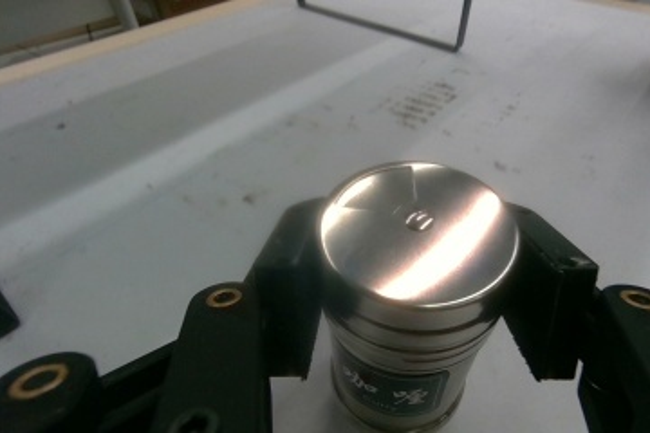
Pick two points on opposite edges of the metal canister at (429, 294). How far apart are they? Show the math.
Real span ~ 3.0 cm
Edge pixels: (326, 304), (504, 288)
Span in the image = sqrt((504 - 326)**2 + (304 - 288)**2) = 179 px
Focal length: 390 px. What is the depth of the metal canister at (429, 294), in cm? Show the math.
Distance = focal length * real span / span in the image = 390 * 3.0 / 179 = 6.5 cm
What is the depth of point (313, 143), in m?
0.25
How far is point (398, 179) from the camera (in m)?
0.08
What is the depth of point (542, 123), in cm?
27.1
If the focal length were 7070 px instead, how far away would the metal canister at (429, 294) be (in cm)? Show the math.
Distance = focal length * real span / span in the image = 7070 * 3.0 / 179 = 118.5 cm
